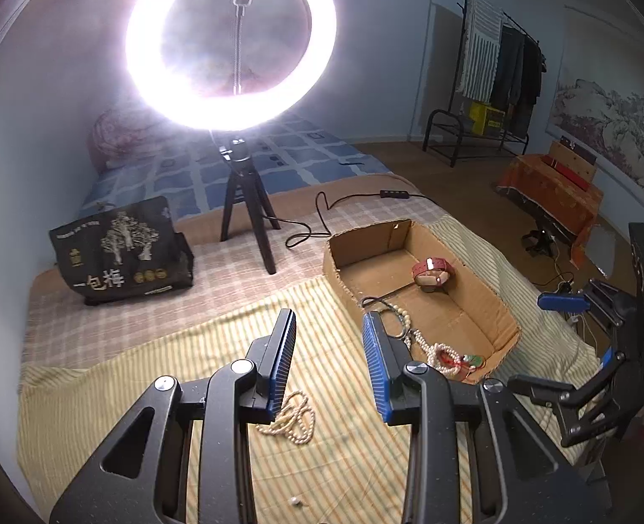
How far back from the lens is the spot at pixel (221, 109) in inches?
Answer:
10.2
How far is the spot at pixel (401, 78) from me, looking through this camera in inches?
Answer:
62.7
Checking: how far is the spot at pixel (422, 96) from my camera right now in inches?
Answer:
69.5
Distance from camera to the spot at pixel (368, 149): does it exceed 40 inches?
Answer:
Yes
